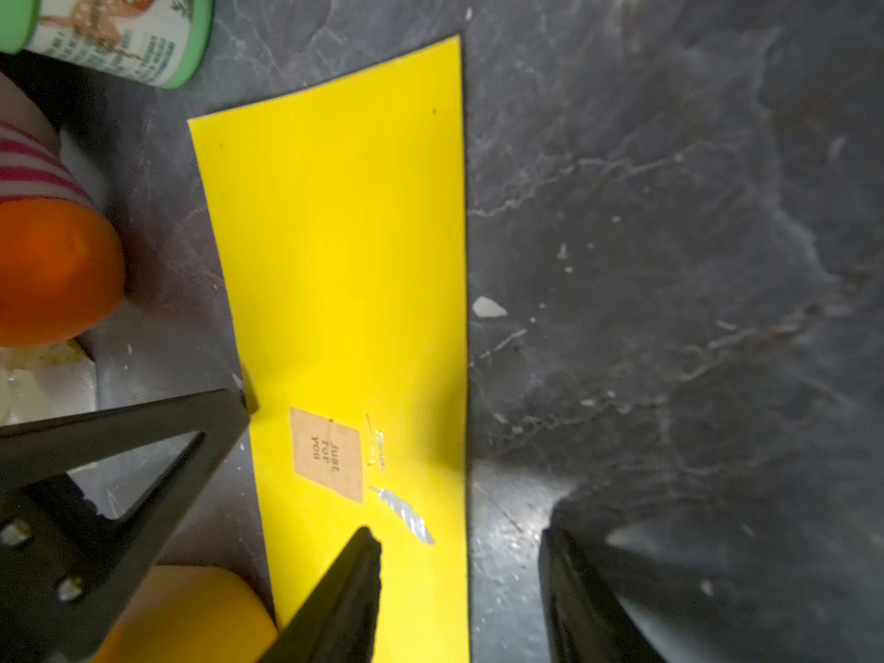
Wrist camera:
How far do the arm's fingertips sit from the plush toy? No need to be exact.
198 mm

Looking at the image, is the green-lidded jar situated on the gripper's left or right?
left

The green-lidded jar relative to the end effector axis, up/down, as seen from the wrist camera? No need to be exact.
113 mm up

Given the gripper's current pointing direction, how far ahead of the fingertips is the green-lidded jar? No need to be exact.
79 mm

